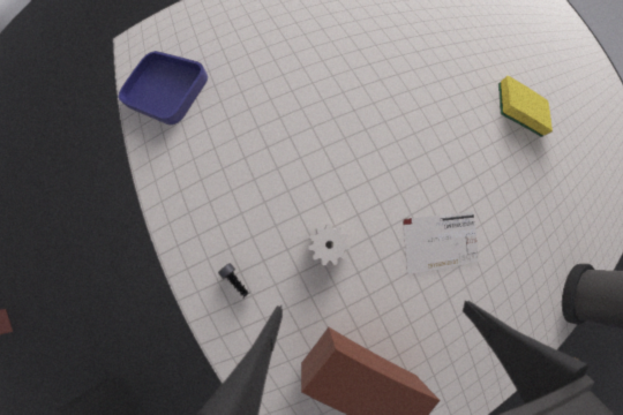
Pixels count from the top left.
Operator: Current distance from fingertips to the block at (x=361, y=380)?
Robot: 80 mm
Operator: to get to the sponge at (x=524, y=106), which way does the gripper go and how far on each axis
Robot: 227 mm to the right / 169 mm up / 147 mm forward
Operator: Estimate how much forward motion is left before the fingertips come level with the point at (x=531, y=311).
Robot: 98 mm
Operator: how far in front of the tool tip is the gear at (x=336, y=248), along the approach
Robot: 87 mm
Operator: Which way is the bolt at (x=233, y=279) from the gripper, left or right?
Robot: Left
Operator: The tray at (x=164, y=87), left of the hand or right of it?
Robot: Left
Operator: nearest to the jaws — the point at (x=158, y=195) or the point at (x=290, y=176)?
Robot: The point at (x=290, y=176)
